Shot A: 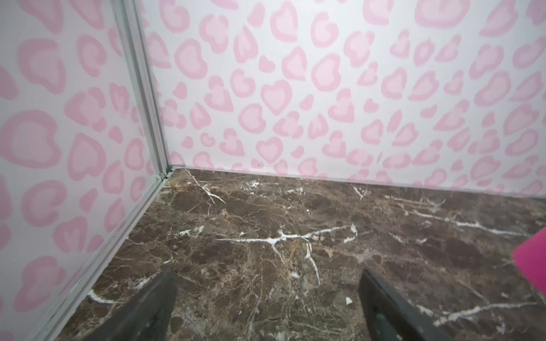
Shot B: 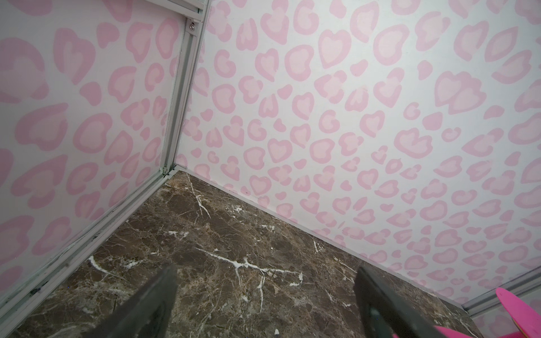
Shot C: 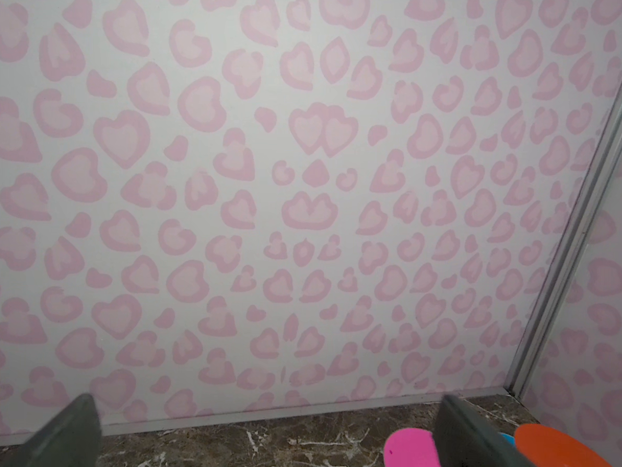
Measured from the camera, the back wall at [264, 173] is 55.2 centimetres away.
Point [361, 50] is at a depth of 54.9 centimetres.
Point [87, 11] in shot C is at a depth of 39.2 centimetres.
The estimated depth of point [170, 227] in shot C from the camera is 51.9 centimetres.
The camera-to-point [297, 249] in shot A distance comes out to 34.2 centimetres.
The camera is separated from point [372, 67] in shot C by 56.6 centimetres.
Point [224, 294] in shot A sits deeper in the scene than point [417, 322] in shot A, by 21.4 centimetres.
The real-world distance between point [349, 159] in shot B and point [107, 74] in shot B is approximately 55.8 centimetres.
